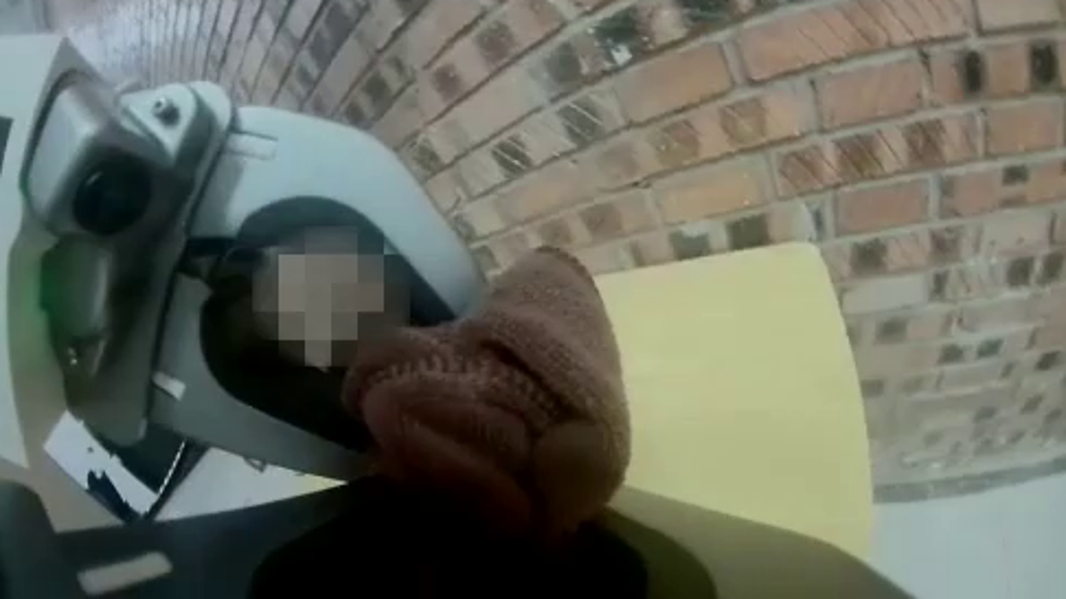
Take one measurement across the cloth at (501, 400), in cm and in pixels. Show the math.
Physical size ~ 6.1 cm
Endpoints: (455, 319), (575, 529)
Size in the image = sqrt((575 - 455)**2 + (529 - 319)**2) = 242 px
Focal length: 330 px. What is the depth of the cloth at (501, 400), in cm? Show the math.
Depth = focal length * physical size / size in the image = 330 * 6.1 / 242 = 8.3 cm
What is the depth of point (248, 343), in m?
0.084
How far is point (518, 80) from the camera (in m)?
0.327
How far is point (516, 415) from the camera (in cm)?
7.2
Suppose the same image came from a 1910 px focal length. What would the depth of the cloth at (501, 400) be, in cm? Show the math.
Depth = focal length * physical size / size in the image = 1910 * 6.1 / 242 = 48.1 cm
